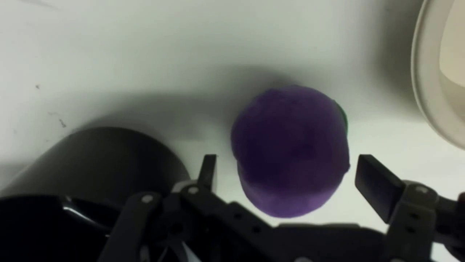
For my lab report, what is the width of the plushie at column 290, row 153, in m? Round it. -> ~0.06 m.
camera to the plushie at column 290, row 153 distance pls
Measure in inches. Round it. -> ~5 in.
